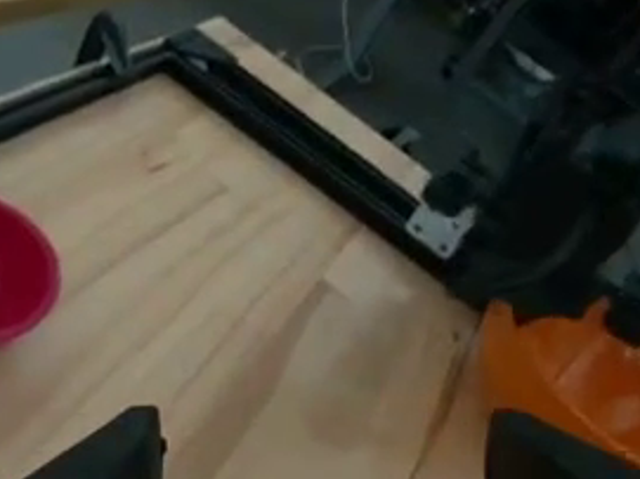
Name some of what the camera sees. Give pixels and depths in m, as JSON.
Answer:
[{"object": "orange bowl", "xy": [610, 390], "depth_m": 0.640}]

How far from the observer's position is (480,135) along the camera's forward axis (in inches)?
132.73

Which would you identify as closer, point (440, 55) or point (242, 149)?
point (242, 149)

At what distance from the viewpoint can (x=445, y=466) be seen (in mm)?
562

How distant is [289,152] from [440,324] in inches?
8.76

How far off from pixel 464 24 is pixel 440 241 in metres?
3.549

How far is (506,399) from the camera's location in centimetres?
58.1

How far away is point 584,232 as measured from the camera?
46.9 cm

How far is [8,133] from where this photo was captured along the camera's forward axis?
1.895 ft

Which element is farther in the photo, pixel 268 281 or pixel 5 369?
pixel 268 281

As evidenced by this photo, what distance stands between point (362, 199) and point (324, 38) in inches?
105.01

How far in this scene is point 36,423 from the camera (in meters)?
0.415

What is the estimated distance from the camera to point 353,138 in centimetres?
87.9

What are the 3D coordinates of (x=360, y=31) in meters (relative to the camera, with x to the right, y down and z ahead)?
(0.157, -0.844, 3.253)

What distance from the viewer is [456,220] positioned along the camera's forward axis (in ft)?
2.544

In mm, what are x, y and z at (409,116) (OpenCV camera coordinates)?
(353, -485, 3160)

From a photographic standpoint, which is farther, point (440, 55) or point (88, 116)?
point (440, 55)

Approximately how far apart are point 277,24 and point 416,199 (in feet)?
8.240
